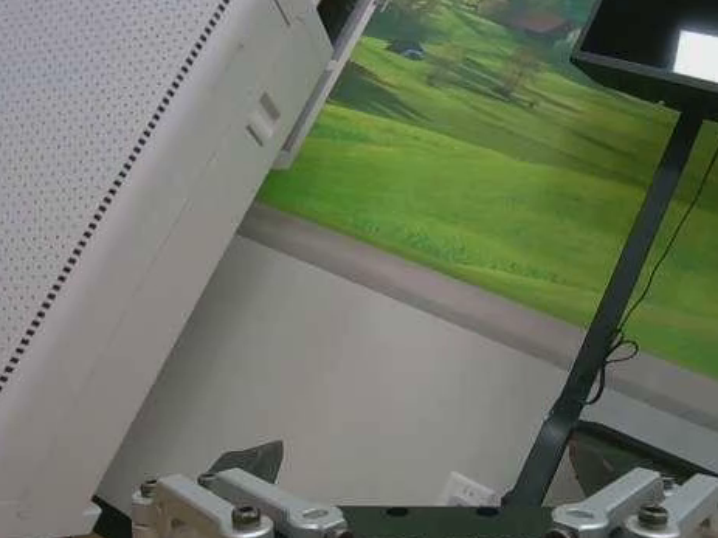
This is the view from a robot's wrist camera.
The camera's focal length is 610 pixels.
### Estimate the real-world distance between pixel 270,428 and pixel 414,208. Give it in centimeters.
54.4 cm

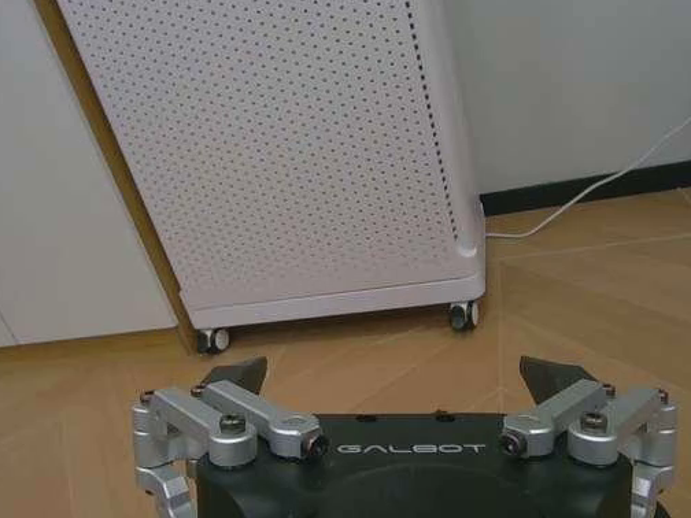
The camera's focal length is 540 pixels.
### Estimate the real-world distance between pixel 370,143 and pixel 285,91. Give it in centimeters.
14.9 cm

